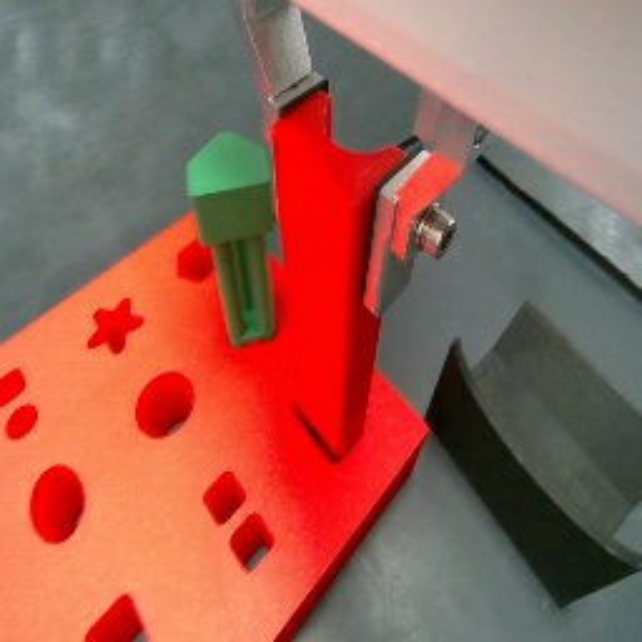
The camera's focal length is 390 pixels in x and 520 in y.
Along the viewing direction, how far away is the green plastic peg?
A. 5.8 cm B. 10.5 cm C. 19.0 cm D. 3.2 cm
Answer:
C.
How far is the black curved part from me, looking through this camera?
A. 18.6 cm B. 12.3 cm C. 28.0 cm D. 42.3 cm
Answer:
C.
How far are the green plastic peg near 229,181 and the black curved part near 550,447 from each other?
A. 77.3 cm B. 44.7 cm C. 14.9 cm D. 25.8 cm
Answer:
D.
